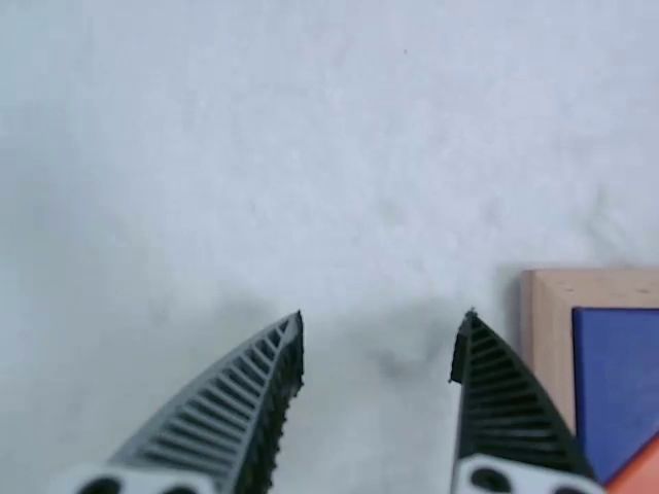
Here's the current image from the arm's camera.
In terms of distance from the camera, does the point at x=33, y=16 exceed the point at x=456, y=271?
Yes
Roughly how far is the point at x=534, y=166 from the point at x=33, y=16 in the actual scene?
17.5 centimeters
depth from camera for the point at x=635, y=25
13.5 centimeters
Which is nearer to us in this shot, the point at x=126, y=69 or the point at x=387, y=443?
The point at x=387, y=443
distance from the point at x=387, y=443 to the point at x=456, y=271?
5.3 centimeters
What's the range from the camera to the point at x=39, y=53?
16.1 centimeters
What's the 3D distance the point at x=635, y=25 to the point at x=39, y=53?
19.2 centimeters
